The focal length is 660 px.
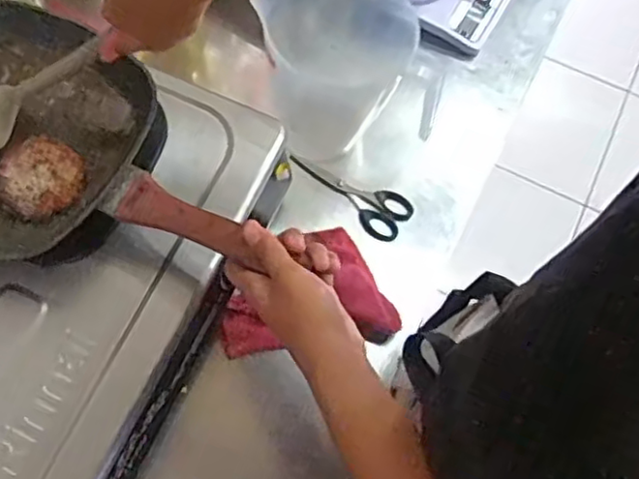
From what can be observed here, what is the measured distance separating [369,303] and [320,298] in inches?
8.87

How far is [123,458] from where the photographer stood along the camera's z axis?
0.568 meters

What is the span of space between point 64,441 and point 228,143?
32.4 centimetres

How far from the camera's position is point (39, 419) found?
1.748 feet

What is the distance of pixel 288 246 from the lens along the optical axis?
52.4cm

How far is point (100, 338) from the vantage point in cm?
57.3

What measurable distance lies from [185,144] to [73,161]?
126 millimetres

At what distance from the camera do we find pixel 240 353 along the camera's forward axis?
68.6 centimetres

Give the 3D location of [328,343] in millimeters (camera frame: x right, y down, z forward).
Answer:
(6, 75, 482)

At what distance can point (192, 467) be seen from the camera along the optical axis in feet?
2.054

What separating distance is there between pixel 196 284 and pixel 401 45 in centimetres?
41.5

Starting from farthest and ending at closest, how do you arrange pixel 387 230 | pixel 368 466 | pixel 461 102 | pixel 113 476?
pixel 461 102, pixel 387 230, pixel 113 476, pixel 368 466

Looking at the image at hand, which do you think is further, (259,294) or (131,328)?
(131,328)

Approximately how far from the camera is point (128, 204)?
0.551 m

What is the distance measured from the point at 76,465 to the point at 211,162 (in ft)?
1.038

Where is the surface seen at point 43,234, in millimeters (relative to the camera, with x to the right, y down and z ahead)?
(-253, -5, 581)

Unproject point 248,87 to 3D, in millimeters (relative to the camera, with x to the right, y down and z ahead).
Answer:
(-95, -201, 878)

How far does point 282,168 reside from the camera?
697 millimetres

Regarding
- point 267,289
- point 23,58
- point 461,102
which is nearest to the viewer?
point 267,289

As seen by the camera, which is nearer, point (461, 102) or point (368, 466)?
point (368, 466)

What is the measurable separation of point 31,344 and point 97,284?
79 mm

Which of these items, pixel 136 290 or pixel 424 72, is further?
pixel 424 72

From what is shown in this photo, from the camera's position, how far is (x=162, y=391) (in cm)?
59.8
